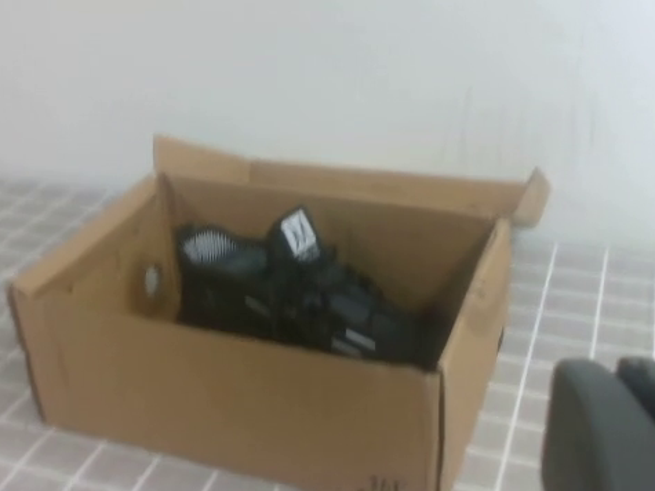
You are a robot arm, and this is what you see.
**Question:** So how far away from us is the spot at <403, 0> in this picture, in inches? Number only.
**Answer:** 32.2

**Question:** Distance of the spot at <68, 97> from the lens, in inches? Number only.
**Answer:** 39.5

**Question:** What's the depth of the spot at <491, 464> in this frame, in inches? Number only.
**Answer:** 23.6

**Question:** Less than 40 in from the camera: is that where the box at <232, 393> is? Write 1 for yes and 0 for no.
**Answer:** 1

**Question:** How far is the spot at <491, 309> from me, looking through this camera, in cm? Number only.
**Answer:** 61.2

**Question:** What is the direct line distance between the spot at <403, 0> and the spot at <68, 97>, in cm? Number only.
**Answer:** 43.4

